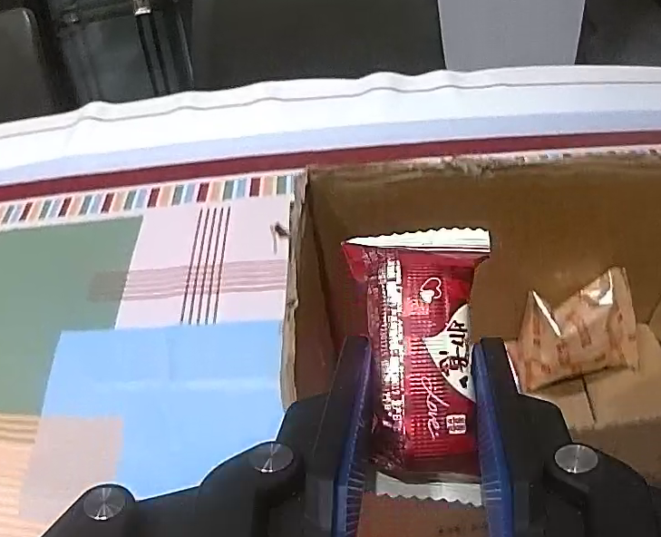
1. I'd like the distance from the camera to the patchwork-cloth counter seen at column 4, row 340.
Depth: 402 millimetres.
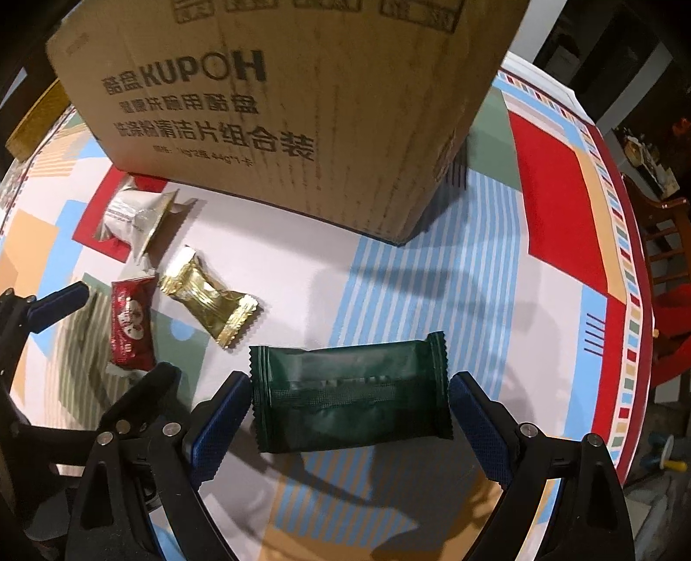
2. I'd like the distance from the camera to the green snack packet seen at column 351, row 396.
Depth: 110 millimetres.
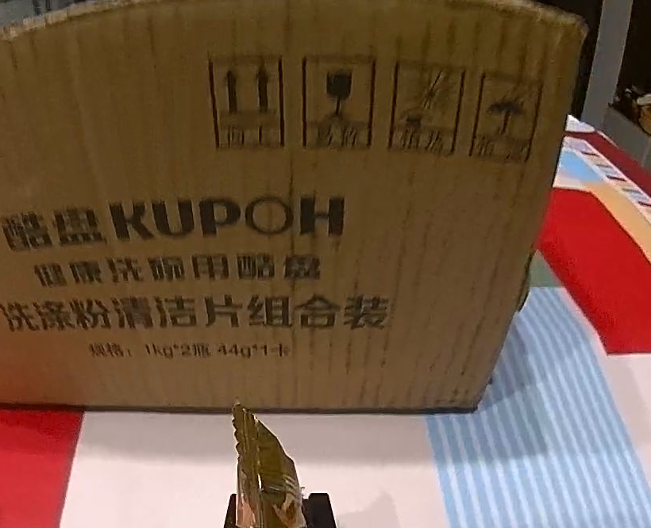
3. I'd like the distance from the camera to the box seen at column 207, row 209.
Depth: 147 millimetres.
